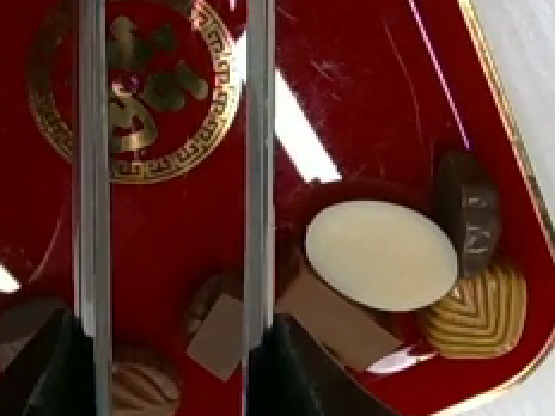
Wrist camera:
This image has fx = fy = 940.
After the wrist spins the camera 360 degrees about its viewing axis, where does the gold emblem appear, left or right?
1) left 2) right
1
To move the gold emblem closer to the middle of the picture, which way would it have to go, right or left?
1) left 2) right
2
